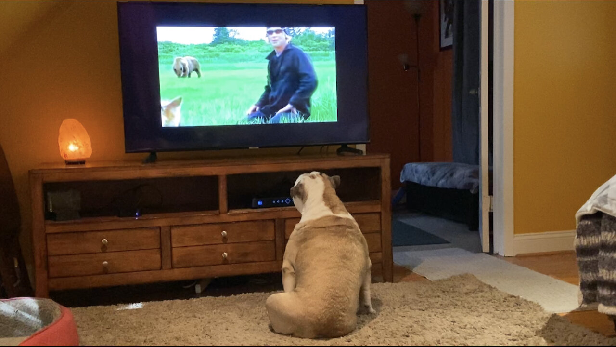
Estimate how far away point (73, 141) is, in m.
2.793
